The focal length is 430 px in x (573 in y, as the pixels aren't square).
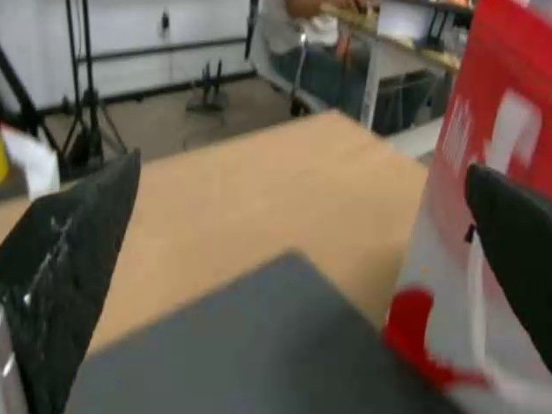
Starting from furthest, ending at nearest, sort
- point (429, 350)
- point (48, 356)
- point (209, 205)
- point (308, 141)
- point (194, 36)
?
point (194, 36) > point (308, 141) > point (209, 205) > point (429, 350) > point (48, 356)

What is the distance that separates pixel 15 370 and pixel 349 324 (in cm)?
43.2

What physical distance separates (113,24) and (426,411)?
296.1 centimetres

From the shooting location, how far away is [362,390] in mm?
423

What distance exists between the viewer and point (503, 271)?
11.1 cm

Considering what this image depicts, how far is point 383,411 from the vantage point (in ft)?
1.339

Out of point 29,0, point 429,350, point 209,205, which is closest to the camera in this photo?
point 429,350

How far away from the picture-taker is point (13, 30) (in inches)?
101.42

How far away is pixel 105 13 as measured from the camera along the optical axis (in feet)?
9.184

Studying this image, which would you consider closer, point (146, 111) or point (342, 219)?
point (342, 219)

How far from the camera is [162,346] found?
430 millimetres

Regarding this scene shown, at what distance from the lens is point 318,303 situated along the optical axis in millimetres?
501

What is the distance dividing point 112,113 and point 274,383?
9.208 feet

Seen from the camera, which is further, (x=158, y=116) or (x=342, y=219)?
(x=158, y=116)

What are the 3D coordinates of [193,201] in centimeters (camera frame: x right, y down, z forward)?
(-12.0, -0.7, 61.6)

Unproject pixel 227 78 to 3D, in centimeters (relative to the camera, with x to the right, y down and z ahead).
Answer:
(-41.0, -81.4, 353.0)

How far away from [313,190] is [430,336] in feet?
0.998

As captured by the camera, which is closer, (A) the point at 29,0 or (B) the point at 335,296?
(B) the point at 335,296

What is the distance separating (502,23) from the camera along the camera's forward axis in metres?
0.287

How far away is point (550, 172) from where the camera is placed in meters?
0.268

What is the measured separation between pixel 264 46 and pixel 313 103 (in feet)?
1.226

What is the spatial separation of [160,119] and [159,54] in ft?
1.468

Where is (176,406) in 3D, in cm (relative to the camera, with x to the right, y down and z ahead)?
(-9.0, 13.5, 38.7)
